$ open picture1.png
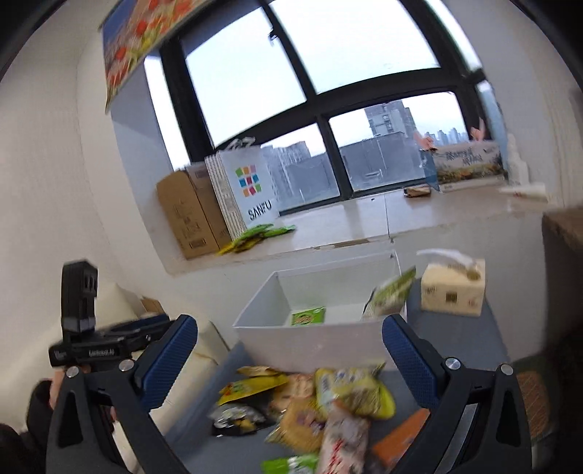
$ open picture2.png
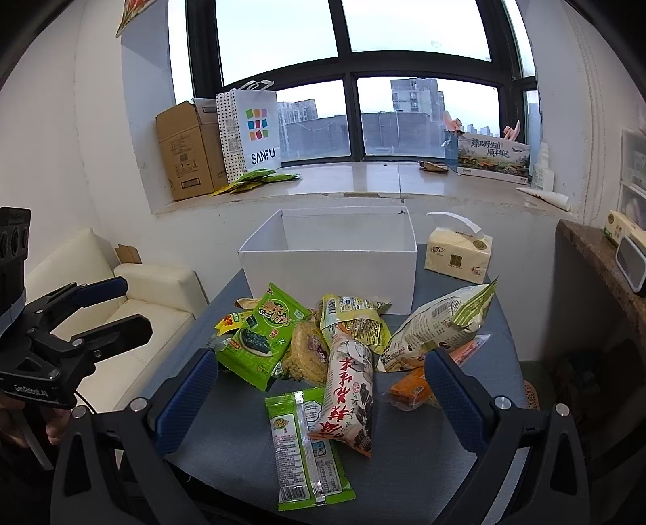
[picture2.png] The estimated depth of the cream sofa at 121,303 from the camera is 39.8 in.
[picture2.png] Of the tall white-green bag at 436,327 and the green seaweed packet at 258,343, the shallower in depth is the tall white-green bag.
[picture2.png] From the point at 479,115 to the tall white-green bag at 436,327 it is 43.4 in.
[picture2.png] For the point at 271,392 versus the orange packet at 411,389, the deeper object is the point at 271,392.
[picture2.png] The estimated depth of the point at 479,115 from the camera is 29.1 in.
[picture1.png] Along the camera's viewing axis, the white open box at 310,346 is 12.9 in out.
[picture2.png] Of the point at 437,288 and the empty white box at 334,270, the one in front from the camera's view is the empty white box at 334,270.
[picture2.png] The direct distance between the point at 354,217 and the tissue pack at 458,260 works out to 9.4 in.
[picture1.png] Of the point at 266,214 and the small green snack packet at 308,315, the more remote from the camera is the point at 266,214.
